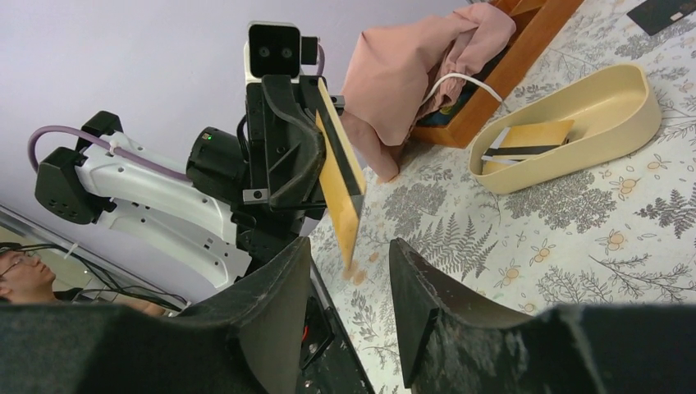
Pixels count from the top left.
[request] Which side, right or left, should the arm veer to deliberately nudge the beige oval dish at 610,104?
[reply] right
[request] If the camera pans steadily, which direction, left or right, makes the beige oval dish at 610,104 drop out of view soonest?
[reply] left
